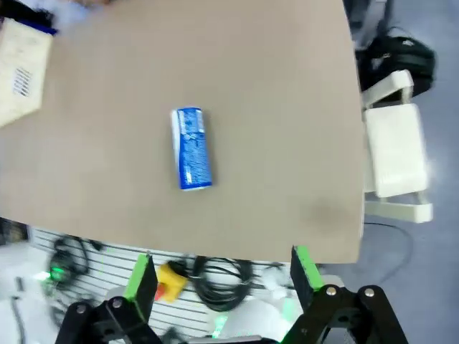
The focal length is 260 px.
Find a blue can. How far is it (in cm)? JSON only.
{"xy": [188, 132], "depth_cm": 39.0}
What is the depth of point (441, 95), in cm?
97.8
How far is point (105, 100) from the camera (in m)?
0.507
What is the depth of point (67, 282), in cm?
72.8
